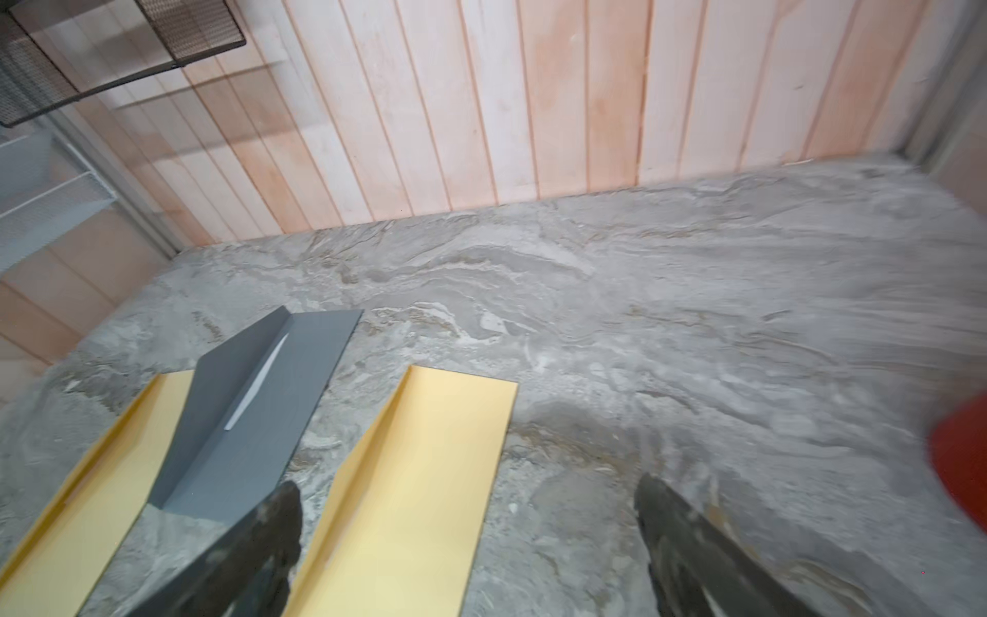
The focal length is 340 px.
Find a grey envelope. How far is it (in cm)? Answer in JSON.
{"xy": [256, 406], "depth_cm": 37.0}
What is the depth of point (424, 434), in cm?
29.7
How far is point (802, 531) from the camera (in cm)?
19.6
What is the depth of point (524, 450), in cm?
26.5
